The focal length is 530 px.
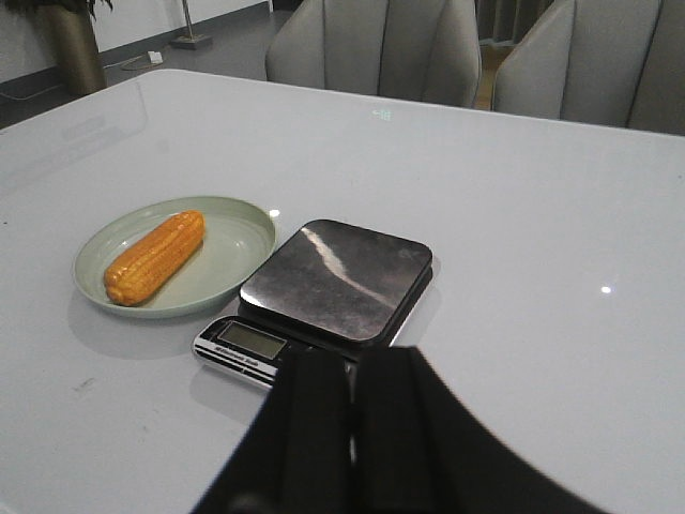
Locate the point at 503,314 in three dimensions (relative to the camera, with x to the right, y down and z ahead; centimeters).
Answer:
(14.6, 6.2, 47.1)

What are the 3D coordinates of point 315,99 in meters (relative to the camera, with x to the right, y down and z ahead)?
(-0.044, -0.262, 0.953)

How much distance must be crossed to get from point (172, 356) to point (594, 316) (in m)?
0.365

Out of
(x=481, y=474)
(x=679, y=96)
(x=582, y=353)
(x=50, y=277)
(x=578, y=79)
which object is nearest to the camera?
(x=481, y=474)

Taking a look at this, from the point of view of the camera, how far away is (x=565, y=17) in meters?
1.009

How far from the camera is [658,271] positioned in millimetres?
511

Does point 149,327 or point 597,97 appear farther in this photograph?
point 597,97

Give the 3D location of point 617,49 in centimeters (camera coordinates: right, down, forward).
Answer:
(52.3, -36.7, 100.2)

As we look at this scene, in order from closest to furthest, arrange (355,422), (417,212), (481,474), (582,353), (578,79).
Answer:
(481,474) → (355,422) → (582,353) → (417,212) → (578,79)

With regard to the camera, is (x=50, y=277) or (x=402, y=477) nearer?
(x=402, y=477)

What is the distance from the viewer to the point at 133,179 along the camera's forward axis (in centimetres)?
72.1

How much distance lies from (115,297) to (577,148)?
0.622m

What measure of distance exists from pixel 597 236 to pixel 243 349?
39.0 centimetres

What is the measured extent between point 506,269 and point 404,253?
0.114m

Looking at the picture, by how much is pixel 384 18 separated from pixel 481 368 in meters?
0.984

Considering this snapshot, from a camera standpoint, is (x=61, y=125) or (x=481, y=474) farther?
(x=61, y=125)

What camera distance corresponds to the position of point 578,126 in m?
0.798

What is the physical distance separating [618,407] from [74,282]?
0.501 metres

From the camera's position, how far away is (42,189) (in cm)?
70.9

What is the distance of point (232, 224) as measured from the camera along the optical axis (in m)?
0.593

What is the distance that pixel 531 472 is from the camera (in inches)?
2.88

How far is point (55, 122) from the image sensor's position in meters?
0.912

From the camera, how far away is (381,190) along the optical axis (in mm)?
666
